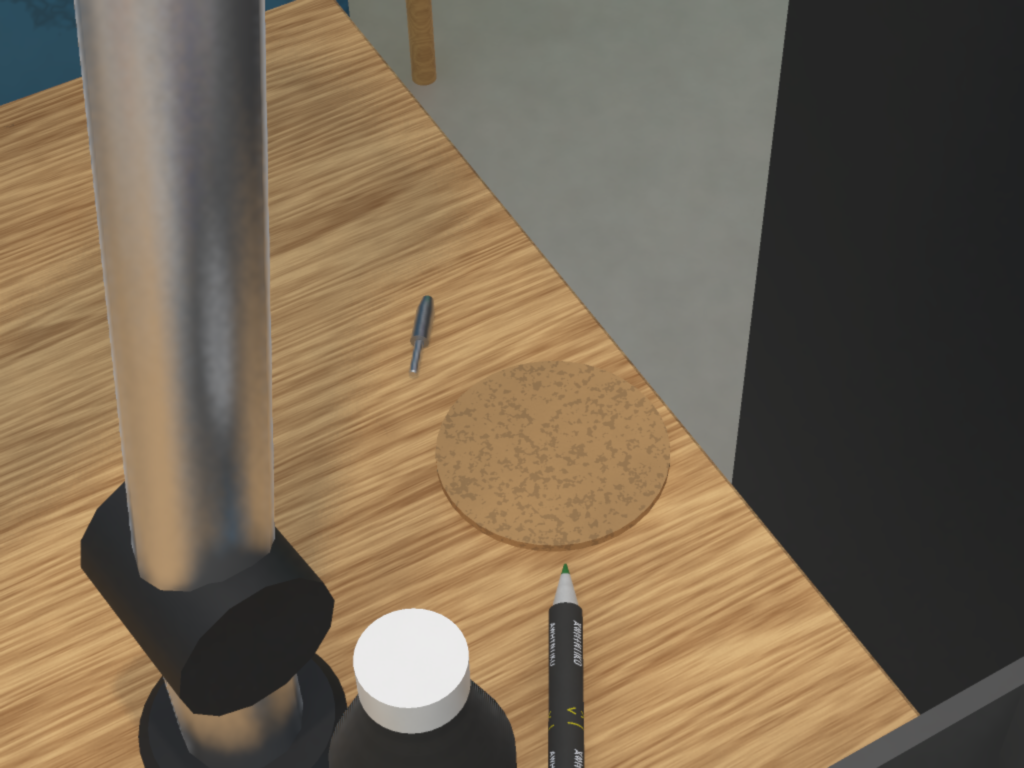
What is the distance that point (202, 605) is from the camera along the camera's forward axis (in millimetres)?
514

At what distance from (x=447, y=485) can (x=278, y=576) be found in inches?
7.62

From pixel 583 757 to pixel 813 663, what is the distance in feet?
0.31

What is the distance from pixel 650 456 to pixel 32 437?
25.0 cm

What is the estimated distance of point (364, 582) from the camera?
685mm

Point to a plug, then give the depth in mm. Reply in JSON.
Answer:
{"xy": [421, 331], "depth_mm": 757}

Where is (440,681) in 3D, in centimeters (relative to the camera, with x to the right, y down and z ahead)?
(-1.8, 7.6, 46.5)

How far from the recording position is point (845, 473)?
1.33 metres

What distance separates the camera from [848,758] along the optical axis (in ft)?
1.64

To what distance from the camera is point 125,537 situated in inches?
20.98

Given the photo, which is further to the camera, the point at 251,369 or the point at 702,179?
the point at 702,179

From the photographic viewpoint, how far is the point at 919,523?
1.26 m

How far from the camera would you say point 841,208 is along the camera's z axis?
118.5 centimetres

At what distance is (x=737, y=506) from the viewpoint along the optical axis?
705mm

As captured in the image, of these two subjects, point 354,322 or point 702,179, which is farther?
point 702,179

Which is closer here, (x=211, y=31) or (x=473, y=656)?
(x=211, y=31)

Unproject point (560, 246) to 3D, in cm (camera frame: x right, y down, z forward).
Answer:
(5.0, -14.2, 186.8)

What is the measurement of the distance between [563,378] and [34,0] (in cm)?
31.4
